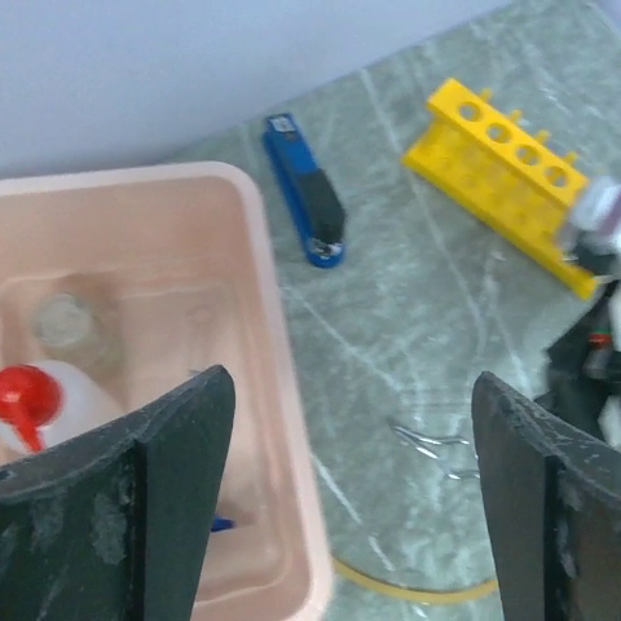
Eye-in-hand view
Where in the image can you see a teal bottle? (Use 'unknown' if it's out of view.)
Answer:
unknown
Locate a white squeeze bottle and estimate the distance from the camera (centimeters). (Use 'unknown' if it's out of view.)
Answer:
<23, 395>, 30 centimeters
